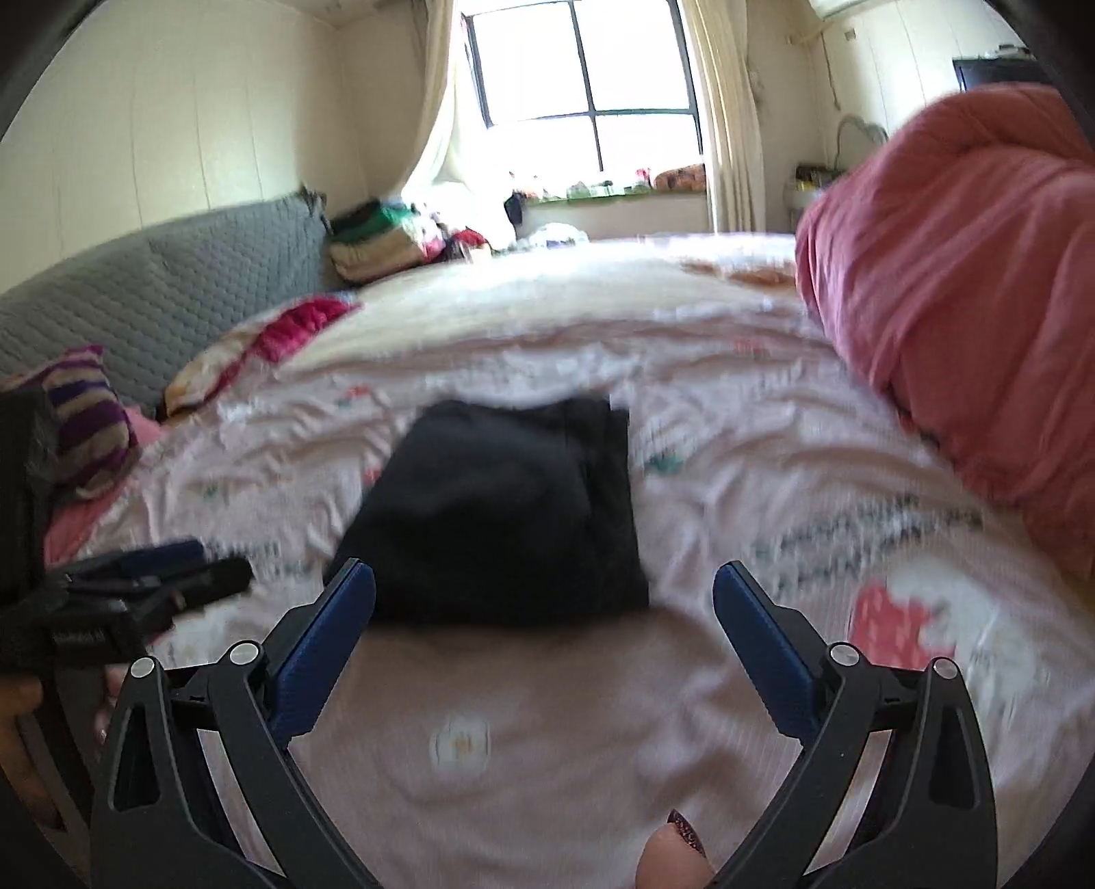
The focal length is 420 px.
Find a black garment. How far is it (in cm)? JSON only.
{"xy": [499, 517], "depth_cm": 24.8}
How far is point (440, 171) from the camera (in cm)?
222.9
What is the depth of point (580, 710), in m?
0.18
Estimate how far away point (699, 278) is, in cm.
90.5
